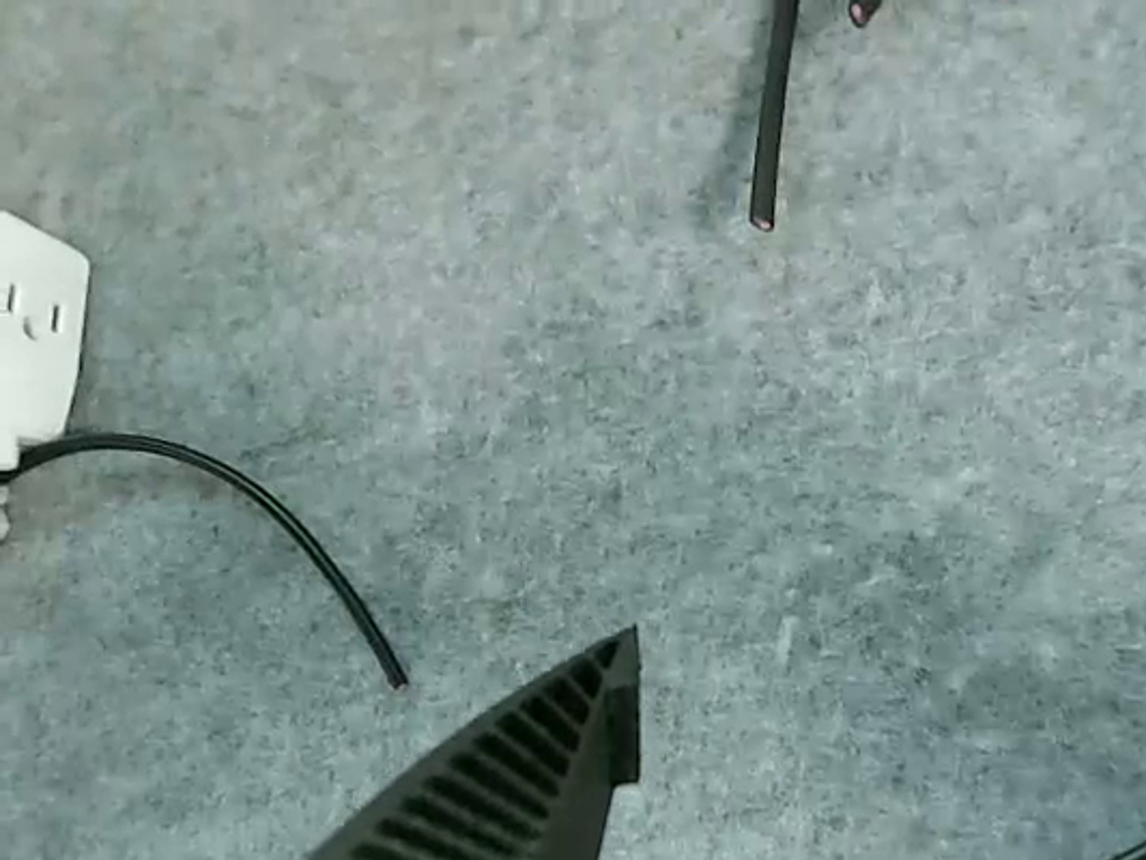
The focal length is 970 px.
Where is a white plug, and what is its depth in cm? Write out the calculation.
Pixel: (46, 274)
Edge pixels: (45, 235), (45, 439)
Size in pixels = 439 − 235 = 204 px
True size ≈ 4.7 cm
Depth = focal length × true size / size in pixels = 970 × 4.7 / 204 = 22.3 cm
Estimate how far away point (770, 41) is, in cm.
20.1
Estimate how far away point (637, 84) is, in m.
0.212
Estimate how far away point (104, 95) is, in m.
0.240
